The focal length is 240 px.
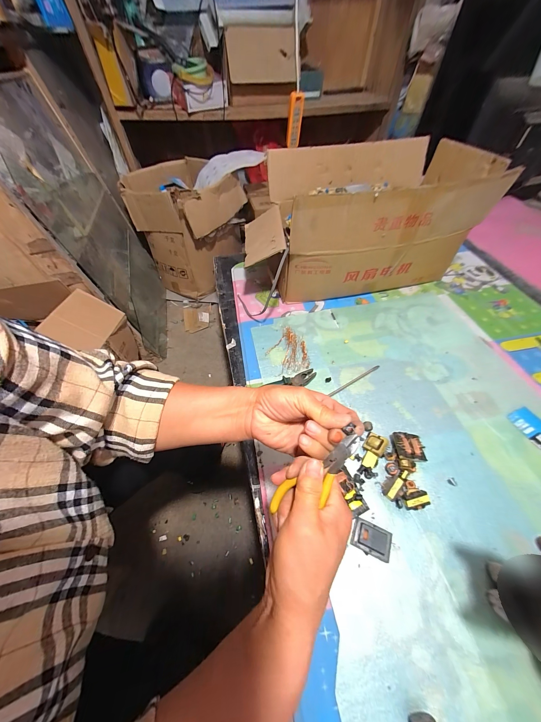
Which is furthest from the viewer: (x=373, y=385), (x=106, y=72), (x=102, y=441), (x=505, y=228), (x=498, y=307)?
(x=505, y=228)

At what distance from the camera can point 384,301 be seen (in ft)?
2.432

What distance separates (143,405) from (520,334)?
91.1 cm

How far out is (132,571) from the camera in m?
0.582

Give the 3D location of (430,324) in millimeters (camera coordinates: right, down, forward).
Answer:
(453, -103, 668)

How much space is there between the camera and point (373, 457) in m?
0.457

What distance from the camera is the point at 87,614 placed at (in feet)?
0.717

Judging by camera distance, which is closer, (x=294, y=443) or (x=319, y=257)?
(x=294, y=443)

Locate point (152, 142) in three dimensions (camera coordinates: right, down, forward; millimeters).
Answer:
(-527, -977, 1055)

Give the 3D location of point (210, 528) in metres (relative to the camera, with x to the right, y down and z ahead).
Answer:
(-0.163, 0.456, 0.641)

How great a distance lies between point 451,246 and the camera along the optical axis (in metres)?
0.666

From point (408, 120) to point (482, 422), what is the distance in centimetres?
151.3

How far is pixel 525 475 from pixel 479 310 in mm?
476

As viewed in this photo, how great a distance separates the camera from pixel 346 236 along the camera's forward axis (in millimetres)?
565

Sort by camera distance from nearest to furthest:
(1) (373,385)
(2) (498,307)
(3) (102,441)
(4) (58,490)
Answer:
(4) (58,490) → (3) (102,441) → (1) (373,385) → (2) (498,307)

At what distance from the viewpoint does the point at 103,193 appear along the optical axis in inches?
36.94

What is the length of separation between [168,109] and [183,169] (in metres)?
0.195

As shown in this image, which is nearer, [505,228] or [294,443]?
[294,443]

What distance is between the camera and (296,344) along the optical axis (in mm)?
631

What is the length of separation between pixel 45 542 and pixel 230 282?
759mm

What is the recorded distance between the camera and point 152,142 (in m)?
1.053

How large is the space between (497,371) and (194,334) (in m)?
1.032

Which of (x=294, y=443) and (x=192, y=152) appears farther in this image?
(x=192, y=152)
